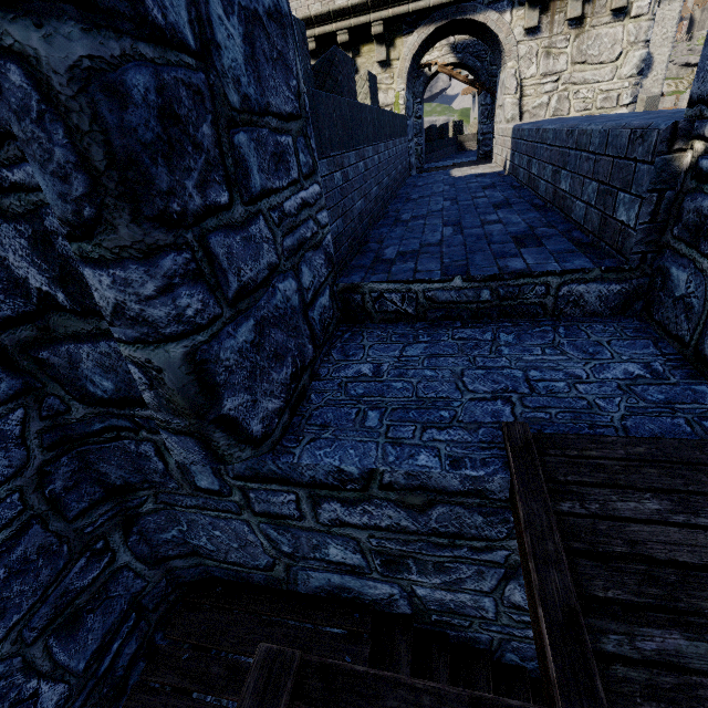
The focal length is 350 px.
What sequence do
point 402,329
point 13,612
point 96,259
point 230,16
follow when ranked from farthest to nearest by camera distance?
point 402,329 → point 13,612 → point 230,16 → point 96,259

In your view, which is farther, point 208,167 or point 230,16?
point 230,16

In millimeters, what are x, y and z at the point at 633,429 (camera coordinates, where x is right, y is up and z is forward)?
(1678, -455, 2127)

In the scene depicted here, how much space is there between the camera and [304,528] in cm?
270

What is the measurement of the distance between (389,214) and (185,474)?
5.60 meters

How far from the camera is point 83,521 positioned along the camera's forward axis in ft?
8.87

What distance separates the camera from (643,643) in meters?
1.28

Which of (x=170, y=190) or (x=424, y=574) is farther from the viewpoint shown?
(x=424, y=574)

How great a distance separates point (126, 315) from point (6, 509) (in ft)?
5.93

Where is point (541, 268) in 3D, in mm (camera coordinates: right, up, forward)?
(1713, 783, 3234)

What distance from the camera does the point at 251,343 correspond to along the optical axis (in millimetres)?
2080

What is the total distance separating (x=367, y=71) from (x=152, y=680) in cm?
1124

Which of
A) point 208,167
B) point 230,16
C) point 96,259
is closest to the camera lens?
point 96,259

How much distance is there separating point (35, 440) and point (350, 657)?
2.84 meters

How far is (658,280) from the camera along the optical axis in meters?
2.88

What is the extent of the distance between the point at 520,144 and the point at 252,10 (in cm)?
685

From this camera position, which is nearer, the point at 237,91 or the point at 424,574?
the point at 237,91

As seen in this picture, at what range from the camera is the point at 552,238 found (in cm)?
392

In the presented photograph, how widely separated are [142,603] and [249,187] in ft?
12.2

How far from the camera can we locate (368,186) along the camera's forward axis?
548cm

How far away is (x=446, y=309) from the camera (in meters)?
3.54

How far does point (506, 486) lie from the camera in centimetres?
201

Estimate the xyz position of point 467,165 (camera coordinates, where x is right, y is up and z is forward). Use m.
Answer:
(5.26, 8.74, 16.41)
